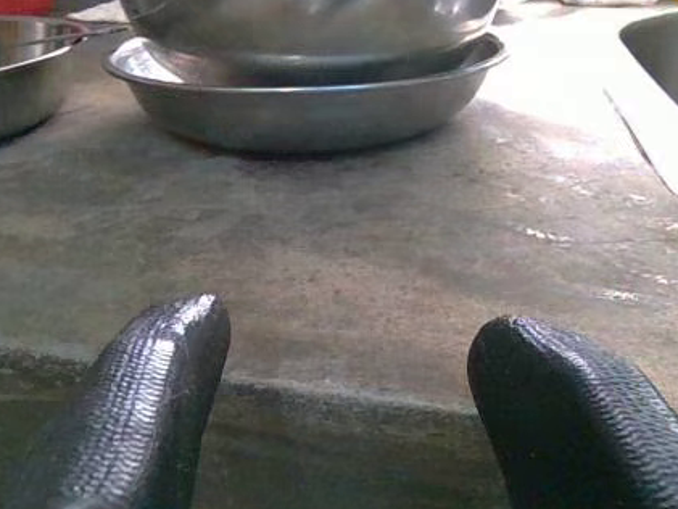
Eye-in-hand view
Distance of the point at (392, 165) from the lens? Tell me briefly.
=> 22.7 centimetres or so.
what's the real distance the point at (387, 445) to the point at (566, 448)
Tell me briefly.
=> Just about 5.6 centimetres.
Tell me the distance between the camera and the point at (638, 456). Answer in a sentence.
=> The point at (638, 456) sits about 6.3 centimetres away.
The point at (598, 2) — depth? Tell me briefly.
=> Looks like 51.0 centimetres.
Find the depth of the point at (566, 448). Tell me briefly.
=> Approximately 7.3 centimetres.
